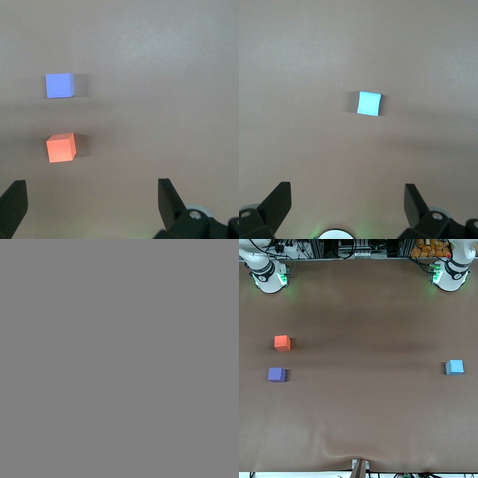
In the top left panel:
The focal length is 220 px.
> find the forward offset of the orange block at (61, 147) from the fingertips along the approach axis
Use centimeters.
41.3
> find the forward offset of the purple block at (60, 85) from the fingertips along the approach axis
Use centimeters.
40.0
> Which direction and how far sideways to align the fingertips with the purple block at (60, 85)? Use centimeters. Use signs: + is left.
10.3
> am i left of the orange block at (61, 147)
no
